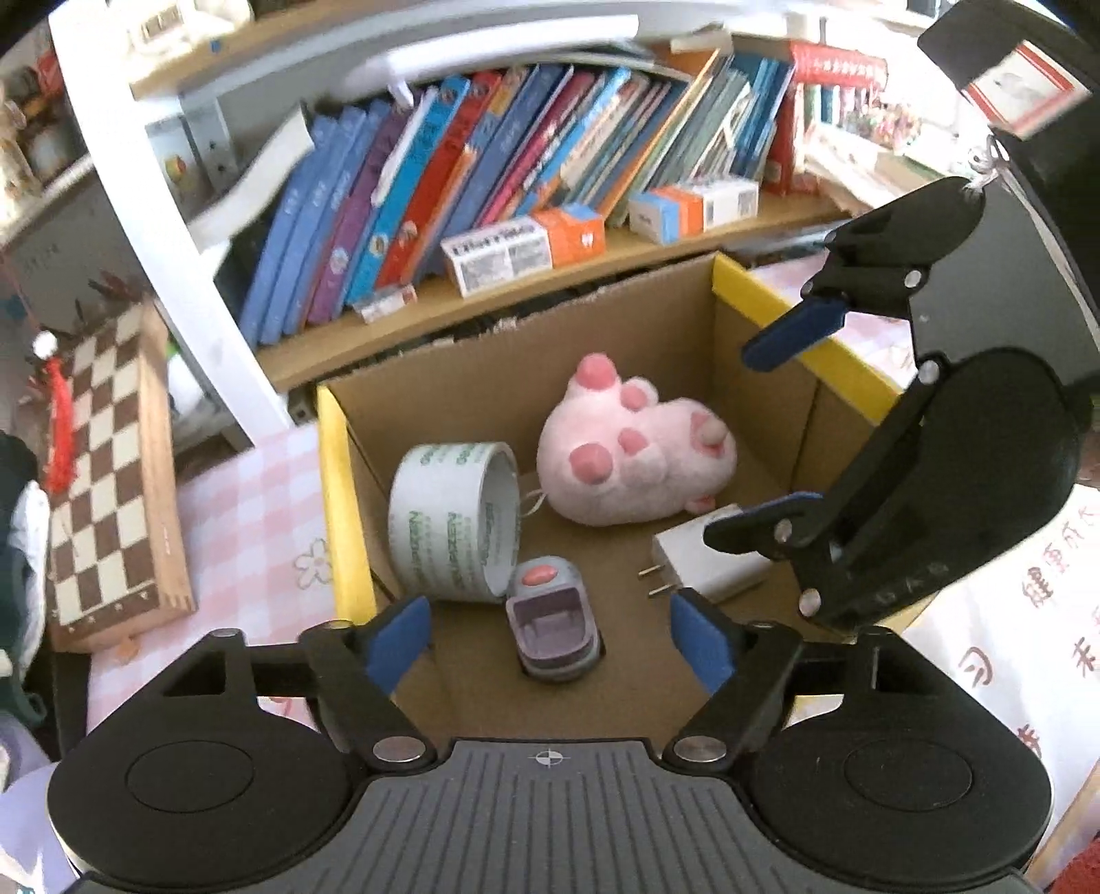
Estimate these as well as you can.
Prompt: Find the true width of the grey toy car @ (554, 619). Measure in centimetres. Just the number.
Response: 3.8

Prompt: So how far is the brown cardboard box @ (516, 372) from the white tape roll @ (454, 523), in centimetres? Just the number.
Response: 9.6

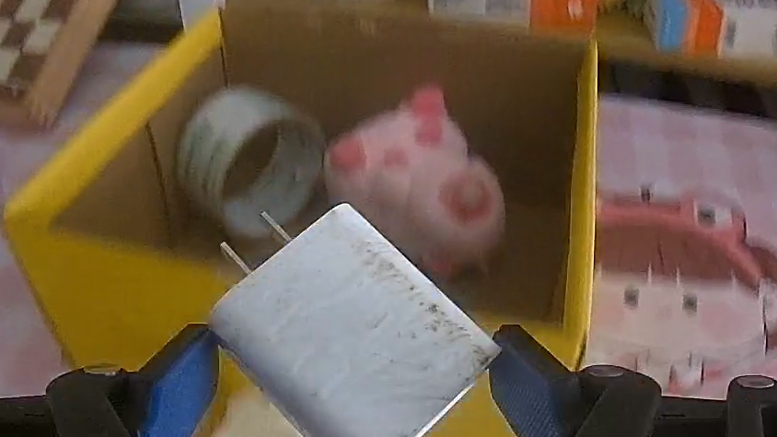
Prompt: Find the true width of the white charger plug @ (354, 345). Measure in centimetres. Just the number.
Response: 4.7

Prompt: So how far is the pink plush pig @ (417, 179) from the white charger plug @ (354, 345), in centimetres? Just the number.
Response: 24.1

